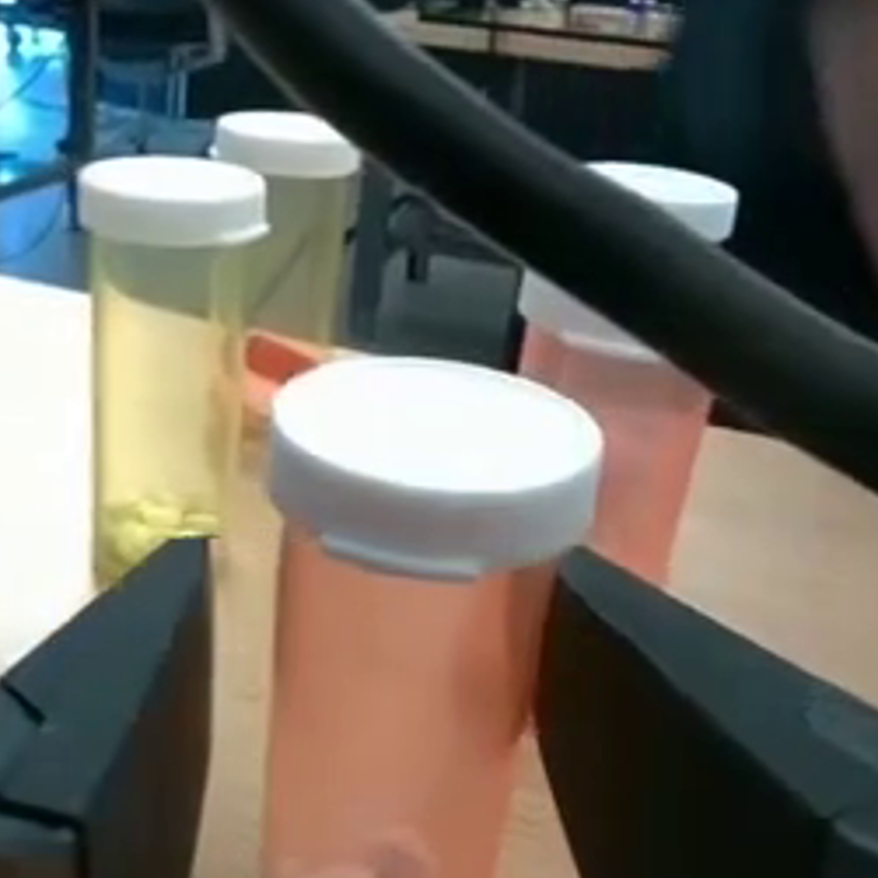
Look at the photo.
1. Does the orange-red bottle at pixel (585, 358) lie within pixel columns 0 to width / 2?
no
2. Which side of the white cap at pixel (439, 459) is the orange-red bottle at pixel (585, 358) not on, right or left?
left
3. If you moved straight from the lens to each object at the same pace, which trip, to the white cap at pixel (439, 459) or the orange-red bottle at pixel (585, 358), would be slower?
the orange-red bottle
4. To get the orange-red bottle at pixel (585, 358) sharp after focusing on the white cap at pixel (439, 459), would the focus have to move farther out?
yes
